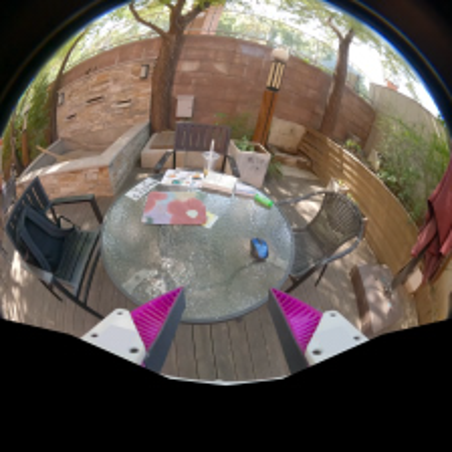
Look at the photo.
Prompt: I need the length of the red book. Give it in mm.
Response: 244 mm

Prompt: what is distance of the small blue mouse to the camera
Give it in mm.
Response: 582 mm

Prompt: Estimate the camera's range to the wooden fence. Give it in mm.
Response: 1764 mm

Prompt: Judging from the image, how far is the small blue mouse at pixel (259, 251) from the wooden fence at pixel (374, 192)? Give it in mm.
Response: 2355 mm

